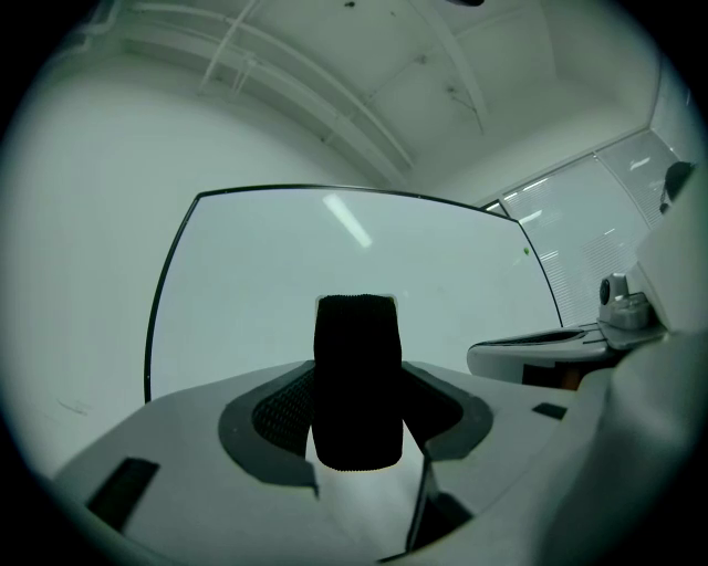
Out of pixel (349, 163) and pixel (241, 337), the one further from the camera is pixel (349, 163).
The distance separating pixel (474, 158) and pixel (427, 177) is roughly 27.0 in.
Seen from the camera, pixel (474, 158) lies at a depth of 61.5 in.
